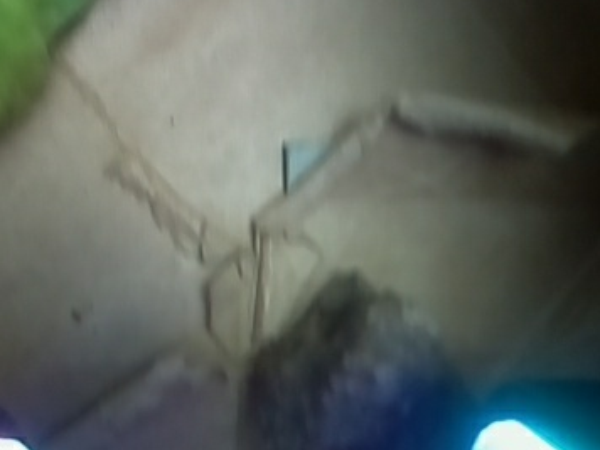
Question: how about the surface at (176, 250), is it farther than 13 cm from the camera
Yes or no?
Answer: No

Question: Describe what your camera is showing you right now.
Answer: The view is blurry, with a pale beige surface crossed by thin, irregular tan and brown shapes. A dark, rough-looking lump sits at the bottom, and part of something bright green shows in the top left corner. There are bright glowing spots in the bottom corners.

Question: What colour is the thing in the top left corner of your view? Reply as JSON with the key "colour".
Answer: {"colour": "green"}

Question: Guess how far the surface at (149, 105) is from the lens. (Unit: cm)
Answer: It's about 9.0 cm away.

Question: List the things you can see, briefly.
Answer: pale surface, thin tan shapes, dark rough lump, green object, small light blue patch, bright lights

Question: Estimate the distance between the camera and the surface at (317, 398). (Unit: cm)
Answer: It's about 8.5 cm away.

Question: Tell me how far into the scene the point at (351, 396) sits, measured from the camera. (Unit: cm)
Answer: Approximately 8.5 cm.

